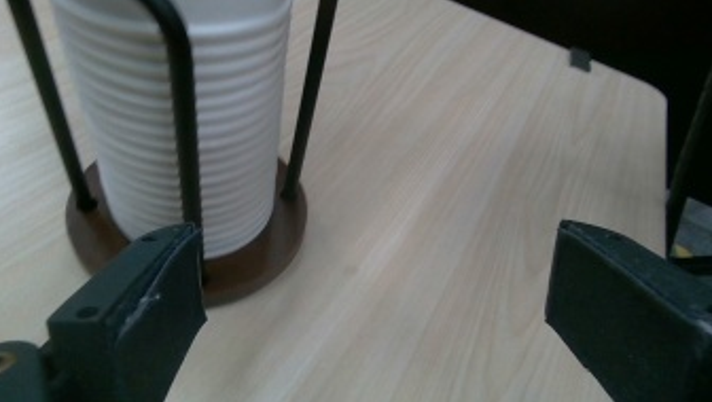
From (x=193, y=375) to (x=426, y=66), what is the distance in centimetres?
31.4

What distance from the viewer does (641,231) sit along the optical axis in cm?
30.3

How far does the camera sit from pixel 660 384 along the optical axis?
0.224 feet

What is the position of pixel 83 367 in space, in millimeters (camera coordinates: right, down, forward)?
(-37, 23, 60)

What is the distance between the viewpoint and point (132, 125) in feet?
0.46

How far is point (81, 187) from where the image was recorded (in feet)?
0.62

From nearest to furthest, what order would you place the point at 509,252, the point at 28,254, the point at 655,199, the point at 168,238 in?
the point at 168,238
the point at 28,254
the point at 509,252
the point at 655,199

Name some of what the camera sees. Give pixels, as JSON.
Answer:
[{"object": "black wire holder", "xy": [179, 123]}]

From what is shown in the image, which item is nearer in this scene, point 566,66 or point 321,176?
point 321,176

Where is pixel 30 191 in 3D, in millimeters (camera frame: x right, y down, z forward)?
(-153, -4, 206)

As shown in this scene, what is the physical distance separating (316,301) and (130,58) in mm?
125

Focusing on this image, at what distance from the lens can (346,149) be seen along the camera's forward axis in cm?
28.7

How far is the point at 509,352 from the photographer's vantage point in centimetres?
21.1

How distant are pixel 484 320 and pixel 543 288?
0.05 metres

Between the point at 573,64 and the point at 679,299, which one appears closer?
the point at 679,299

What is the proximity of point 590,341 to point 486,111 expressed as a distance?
30.3cm

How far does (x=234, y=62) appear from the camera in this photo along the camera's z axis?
5.29 inches

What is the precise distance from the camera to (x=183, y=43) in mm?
109
